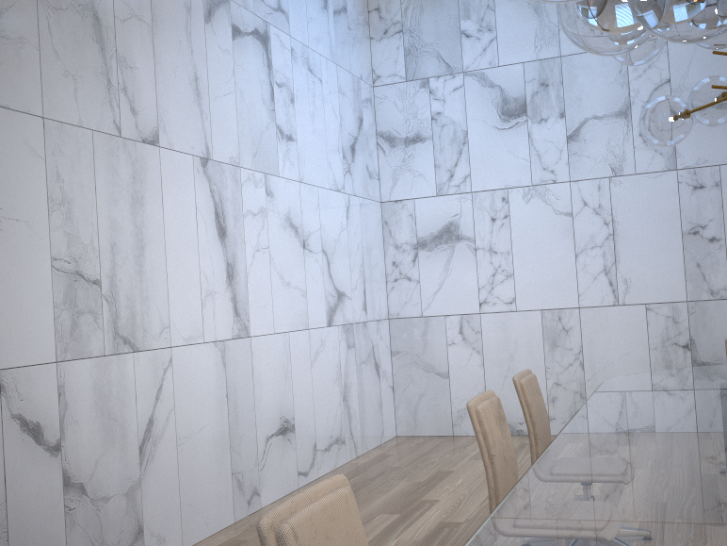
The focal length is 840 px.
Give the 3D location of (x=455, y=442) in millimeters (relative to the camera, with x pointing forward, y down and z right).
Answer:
(8251, 1678, 910)

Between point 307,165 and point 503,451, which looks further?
point 307,165

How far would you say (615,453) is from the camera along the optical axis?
121 inches

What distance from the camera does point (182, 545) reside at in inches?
203

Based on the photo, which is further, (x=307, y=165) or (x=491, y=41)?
(x=491, y=41)

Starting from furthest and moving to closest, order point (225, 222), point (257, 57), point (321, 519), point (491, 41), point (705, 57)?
point (491, 41)
point (705, 57)
point (257, 57)
point (225, 222)
point (321, 519)

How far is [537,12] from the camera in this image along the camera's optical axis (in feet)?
27.5

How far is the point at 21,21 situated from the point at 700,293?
622 cm

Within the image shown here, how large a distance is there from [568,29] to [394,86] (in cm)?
688

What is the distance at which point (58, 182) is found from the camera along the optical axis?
4.38 metres

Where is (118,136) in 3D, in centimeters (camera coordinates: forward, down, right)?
(487, -79, -142)

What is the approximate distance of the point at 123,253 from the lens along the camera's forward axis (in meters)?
4.83

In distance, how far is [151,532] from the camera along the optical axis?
4872mm

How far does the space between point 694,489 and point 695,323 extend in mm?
5764

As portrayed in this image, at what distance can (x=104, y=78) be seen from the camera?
4.78 metres

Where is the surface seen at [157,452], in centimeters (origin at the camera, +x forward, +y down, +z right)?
(499, 106, -122)

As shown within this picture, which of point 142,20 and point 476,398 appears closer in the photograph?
point 476,398

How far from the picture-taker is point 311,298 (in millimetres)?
7147

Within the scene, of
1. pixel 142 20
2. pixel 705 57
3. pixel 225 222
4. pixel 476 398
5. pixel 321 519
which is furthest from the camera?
pixel 705 57

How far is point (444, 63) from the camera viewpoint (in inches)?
343

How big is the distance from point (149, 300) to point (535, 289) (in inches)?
177

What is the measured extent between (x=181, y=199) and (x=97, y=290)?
104 cm

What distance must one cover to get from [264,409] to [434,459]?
1959 mm
